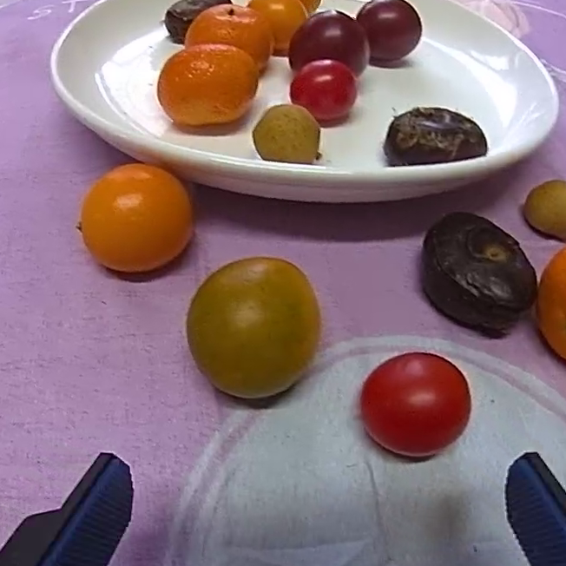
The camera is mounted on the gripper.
When the white plate at (467, 64) is moved over to the smaller red tomato at (414, 401), does it end up farther from the camera or closer to it?
=> Closer.
The white plate at (467, 64) is staying where it is; to get the dark fruit at (477, 272) there, must it go farther from the camera or closer to it?
=> Farther.
I'm curious, is the smaller red tomato at (414, 401) wider than 20 millimeters? Return a boolean.
=> True
Is the smaller red tomato at (414, 401) down or up from the dark fruit at (477, 272), going by the image?
=> Down.
Does the dark fruit at (477, 272) have a width above 100 millimeters? Return a boolean.
=> False
When the smaller red tomato at (414, 401) is moved to the white plate at (467, 64), is the motion up or down in the image?
=> Up.
To place the dark fruit at (477, 272) at the horizontal centre of the image, should we move it left or right?
=> Left.
